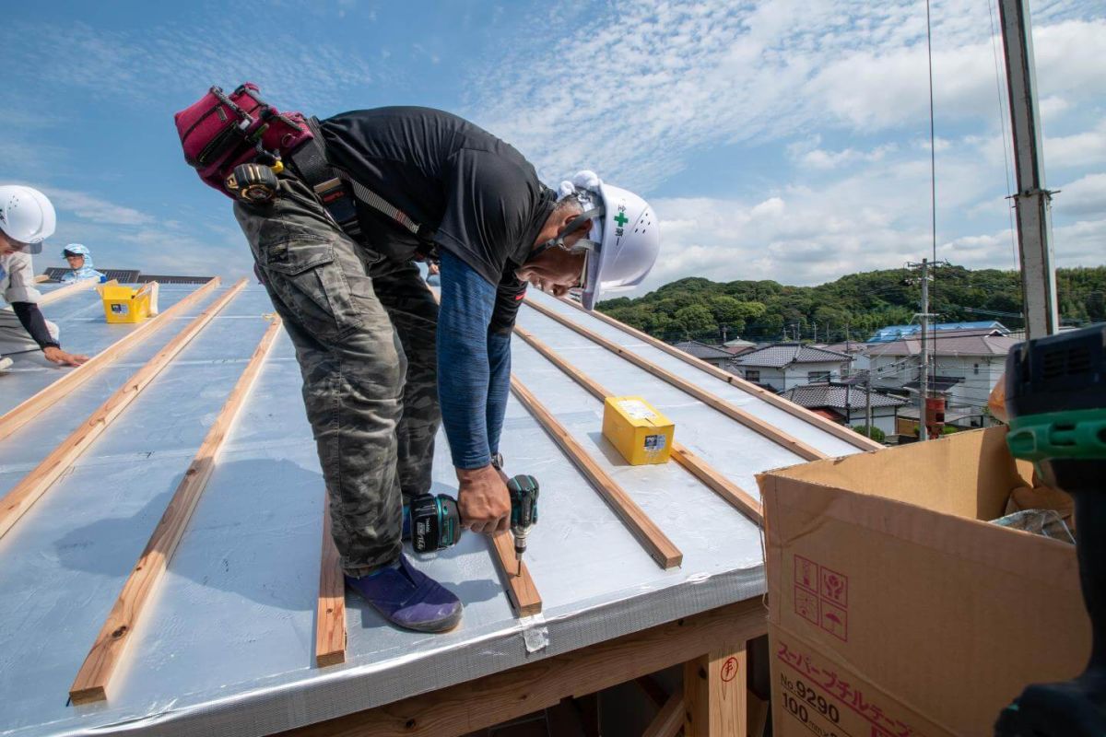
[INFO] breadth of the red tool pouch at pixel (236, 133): 0.24m
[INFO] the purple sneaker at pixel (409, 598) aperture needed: 0.11m
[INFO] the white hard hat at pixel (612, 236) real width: 0.23m
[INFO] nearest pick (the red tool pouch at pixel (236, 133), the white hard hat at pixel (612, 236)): the red tool pouch
